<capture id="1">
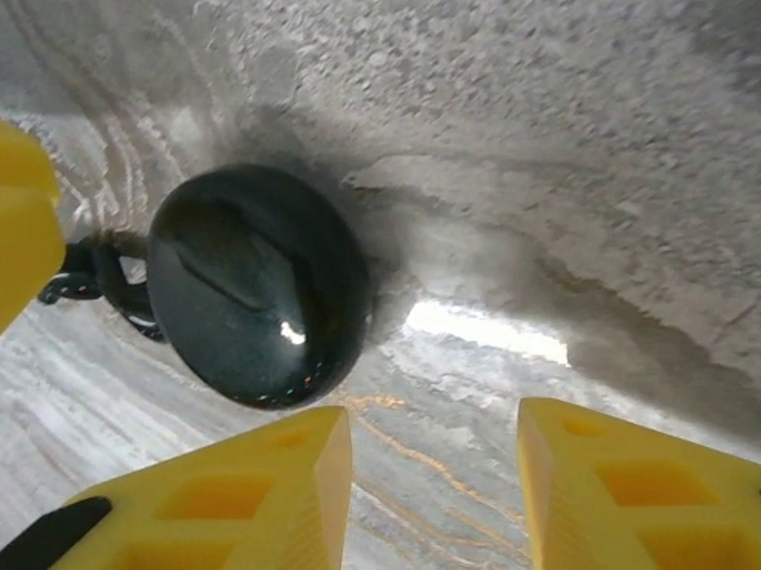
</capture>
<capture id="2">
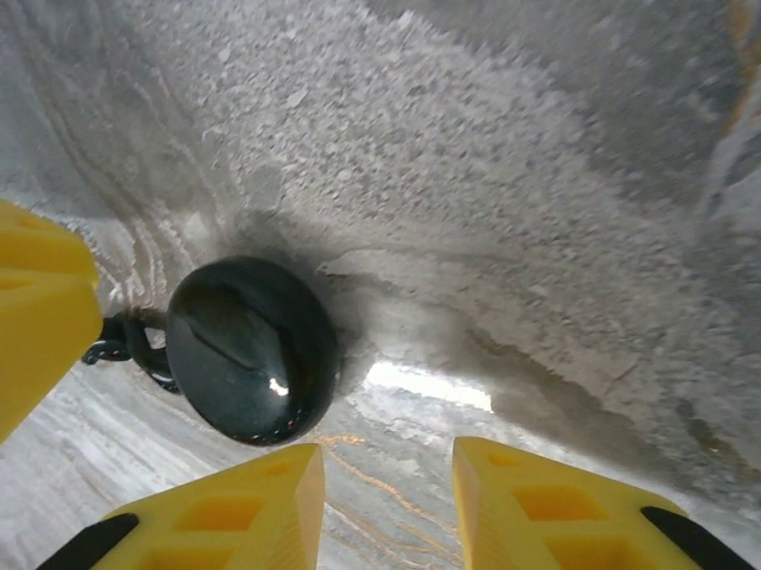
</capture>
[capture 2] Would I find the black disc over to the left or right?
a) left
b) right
a
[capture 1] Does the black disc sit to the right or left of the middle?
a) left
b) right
a
